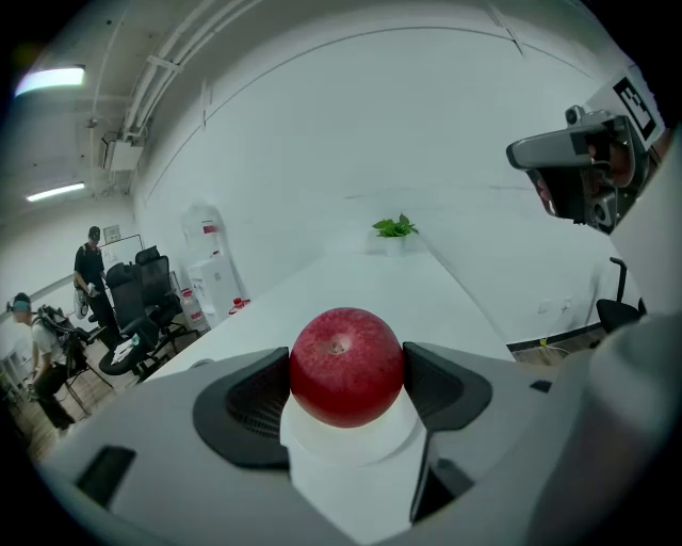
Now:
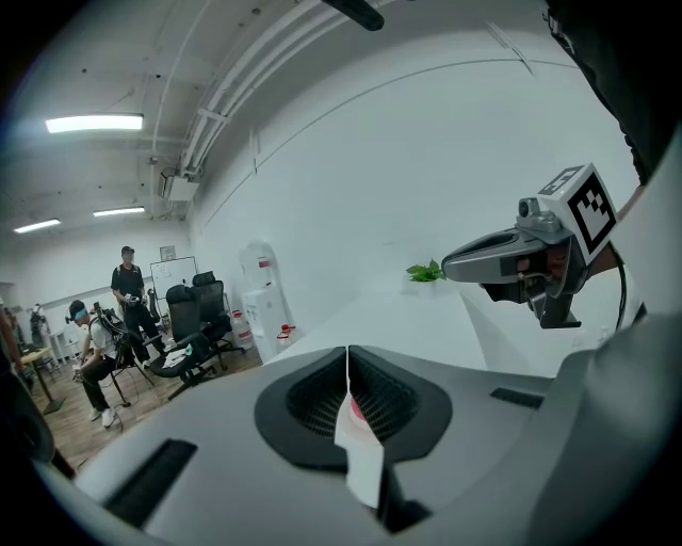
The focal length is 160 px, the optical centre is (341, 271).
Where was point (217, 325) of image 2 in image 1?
[167, 308]
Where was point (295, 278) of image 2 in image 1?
[245, 243]
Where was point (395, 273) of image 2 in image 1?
[358, 231]
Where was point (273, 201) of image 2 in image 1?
[221, 154]
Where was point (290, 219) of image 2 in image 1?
[239, 173]
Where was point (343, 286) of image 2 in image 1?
[300, 248]
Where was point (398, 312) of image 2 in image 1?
[362, 271]
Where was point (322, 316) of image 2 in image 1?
[277, 284]
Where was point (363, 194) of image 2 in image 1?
[324, 141]
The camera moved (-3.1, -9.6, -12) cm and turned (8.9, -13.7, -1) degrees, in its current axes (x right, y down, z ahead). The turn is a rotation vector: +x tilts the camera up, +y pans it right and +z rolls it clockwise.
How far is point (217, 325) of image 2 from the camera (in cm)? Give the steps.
In image 1: (167, 308)
Lens distortion: too large to triangulate
Depth by eye ≈ 167.6 cm
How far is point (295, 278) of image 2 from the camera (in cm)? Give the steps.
In image 1: (245, 243)
Lens distortion: too large to triangulate
Depth by eye ≈ 134.3 cm
